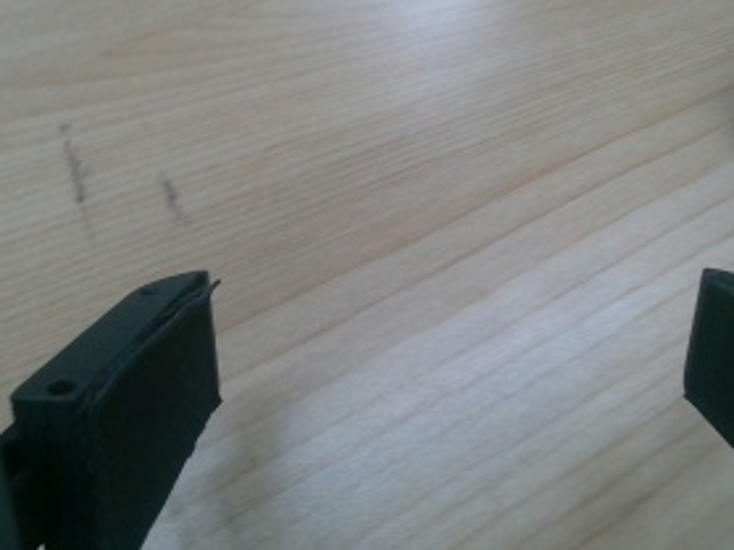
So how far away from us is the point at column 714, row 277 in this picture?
8.8 centimetres
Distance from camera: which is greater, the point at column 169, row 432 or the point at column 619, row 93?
the point at column 619, row 93
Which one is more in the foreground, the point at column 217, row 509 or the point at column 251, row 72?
the point at column 217, row 509
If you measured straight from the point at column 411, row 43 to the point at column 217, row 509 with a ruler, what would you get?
14.2 centimetres
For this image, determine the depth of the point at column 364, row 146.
15.6 centimetres
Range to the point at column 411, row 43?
17.8 centimetres
